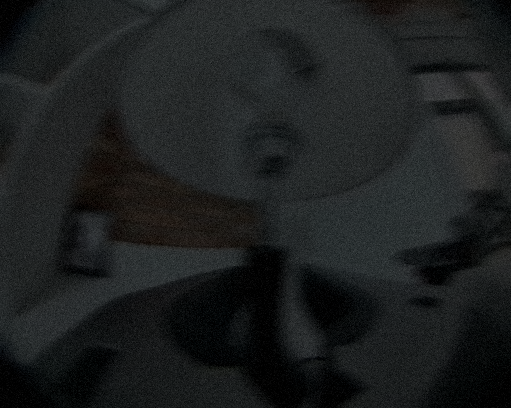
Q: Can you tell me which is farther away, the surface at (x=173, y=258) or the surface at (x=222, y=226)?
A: surface at (x=222, y=226)
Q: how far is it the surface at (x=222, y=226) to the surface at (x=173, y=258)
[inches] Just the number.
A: 9.6
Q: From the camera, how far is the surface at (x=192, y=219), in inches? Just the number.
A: 18.6
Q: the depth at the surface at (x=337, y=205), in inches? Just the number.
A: 23.0
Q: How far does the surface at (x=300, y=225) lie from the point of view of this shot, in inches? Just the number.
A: 21.0
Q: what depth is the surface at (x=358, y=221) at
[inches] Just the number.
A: 20.1
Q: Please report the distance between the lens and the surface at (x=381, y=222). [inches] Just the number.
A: 17.4
